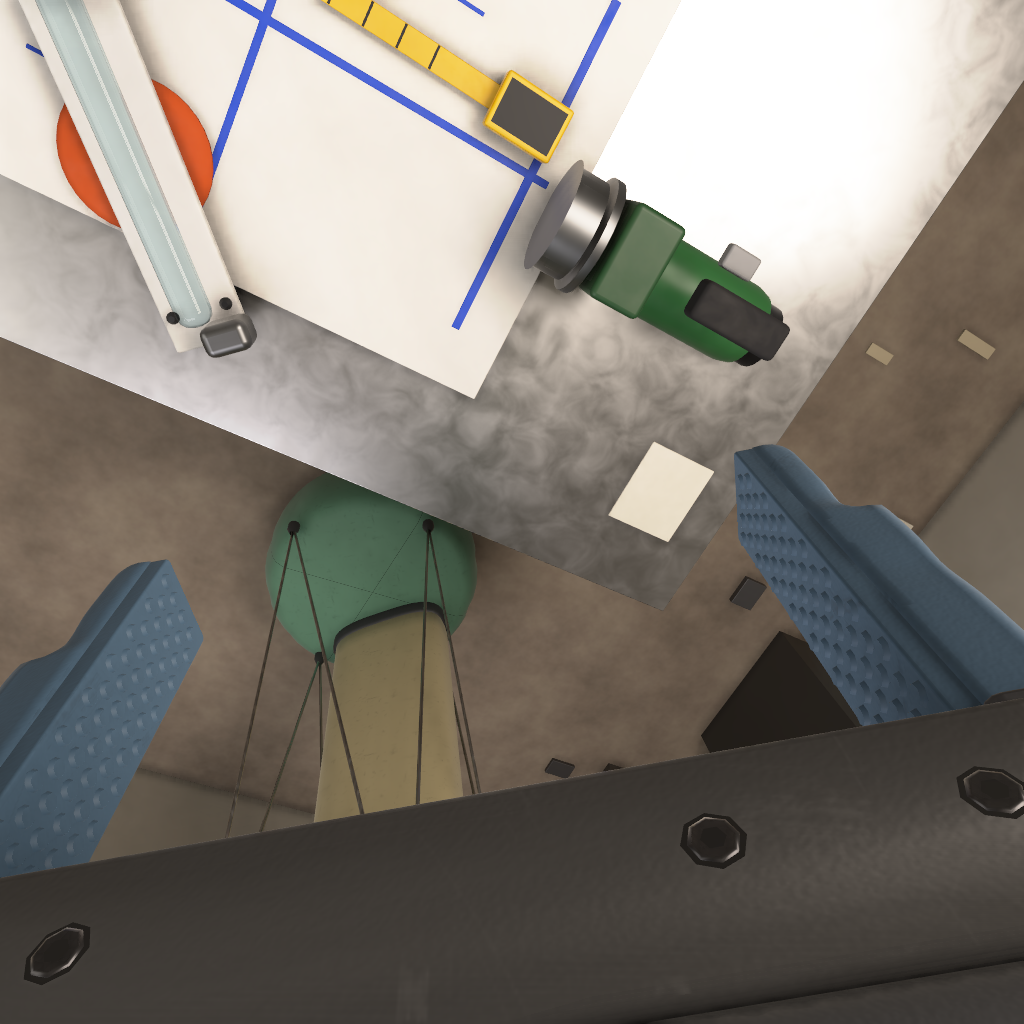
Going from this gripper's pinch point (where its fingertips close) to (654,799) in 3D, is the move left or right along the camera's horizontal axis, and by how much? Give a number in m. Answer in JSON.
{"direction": "right", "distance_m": 0.022}

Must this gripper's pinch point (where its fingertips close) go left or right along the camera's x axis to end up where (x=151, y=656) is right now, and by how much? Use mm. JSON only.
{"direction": "left", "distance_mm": 54}

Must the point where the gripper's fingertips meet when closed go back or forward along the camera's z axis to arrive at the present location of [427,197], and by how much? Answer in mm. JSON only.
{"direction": "forward", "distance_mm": 834}

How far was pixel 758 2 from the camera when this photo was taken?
3.132ft

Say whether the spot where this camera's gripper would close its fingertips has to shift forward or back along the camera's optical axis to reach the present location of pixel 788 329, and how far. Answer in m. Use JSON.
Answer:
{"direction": "forward", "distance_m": 0.797}

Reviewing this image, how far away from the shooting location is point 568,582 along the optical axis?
7.231ft

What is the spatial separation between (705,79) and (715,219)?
0.173 metres

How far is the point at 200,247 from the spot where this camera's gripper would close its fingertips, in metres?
0.945

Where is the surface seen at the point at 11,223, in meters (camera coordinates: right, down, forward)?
(-0.621, -0.358, 0.946)

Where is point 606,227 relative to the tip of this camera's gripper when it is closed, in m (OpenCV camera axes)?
(0.122, -0.341, 0.744)

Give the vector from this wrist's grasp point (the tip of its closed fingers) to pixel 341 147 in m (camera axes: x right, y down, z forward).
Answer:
(-0.201, -0.460, 0.796)

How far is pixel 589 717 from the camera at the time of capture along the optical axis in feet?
7.977

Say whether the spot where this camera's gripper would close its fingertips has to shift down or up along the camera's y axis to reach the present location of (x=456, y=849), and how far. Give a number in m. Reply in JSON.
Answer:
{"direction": "down", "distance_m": 0.019}

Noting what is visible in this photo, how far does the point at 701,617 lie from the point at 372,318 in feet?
5.263

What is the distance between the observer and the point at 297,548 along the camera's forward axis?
5.542ft

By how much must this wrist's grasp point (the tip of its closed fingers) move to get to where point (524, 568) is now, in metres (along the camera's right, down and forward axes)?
(0.046, 0.153, 2.012)

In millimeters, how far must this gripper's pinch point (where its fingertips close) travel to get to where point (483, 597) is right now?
2049

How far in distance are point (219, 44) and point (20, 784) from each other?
1.015 metres

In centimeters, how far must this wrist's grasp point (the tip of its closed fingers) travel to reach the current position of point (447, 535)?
170.7

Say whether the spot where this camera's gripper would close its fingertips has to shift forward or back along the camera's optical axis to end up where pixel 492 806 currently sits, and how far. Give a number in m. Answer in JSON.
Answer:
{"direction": "back", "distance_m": 0.089}
